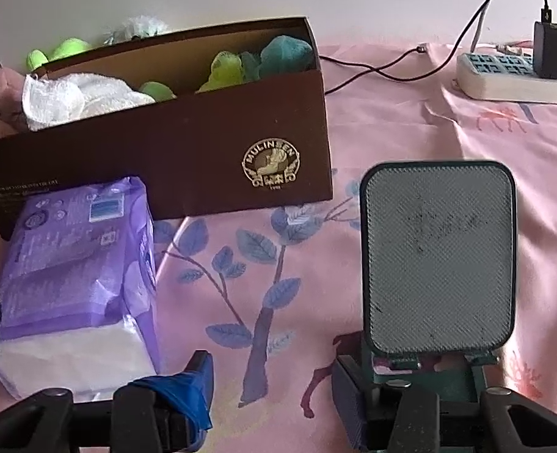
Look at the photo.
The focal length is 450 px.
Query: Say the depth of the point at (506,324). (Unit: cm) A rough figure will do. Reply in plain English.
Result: In camera coordinates, the point at (506,324) has a depth of 18 centimetres.
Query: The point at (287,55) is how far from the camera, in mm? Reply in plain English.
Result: The point at (287,55) lies at roughly 356 millimetres from the camera.
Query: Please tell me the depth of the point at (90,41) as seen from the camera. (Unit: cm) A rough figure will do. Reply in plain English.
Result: Seen from the camera, the point at (90,41) lies at a depth of 75 centimetres.
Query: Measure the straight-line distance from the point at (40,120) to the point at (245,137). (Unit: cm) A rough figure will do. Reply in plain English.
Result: The point at (40,120) and the point at (245,137) sit about 16 centimetres from each other.
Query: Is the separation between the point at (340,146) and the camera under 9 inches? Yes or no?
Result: No
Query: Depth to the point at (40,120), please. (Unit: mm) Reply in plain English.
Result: Relative to the camera, the point at (40,120) sits at a depth of 307 millimetres.
